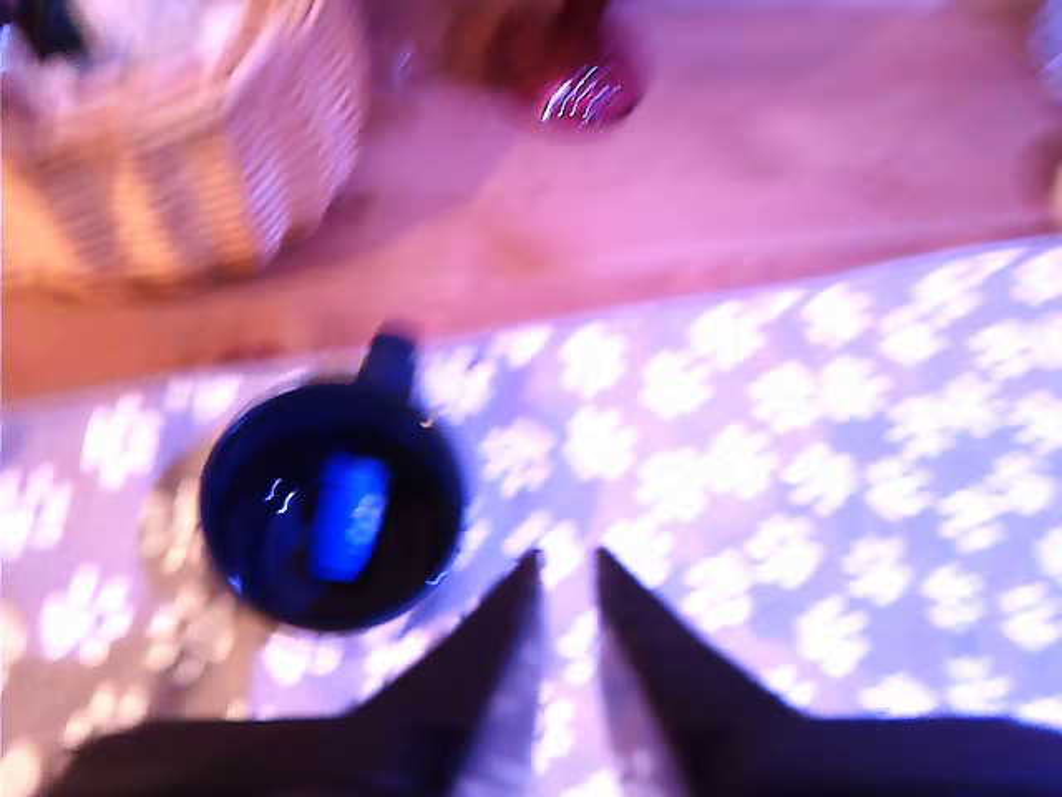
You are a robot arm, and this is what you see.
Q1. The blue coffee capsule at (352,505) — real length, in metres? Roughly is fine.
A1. 0.05 metres or so.

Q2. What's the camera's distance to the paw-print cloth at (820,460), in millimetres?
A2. Around 371 millimetres.

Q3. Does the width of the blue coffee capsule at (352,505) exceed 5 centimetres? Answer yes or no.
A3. no

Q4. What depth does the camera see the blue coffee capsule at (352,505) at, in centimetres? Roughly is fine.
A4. The camera is 28 centimetres from the blue coffee capsule at (352,505).

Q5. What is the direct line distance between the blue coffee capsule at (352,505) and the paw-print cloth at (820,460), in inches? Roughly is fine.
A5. Somewhere around 9 inches.

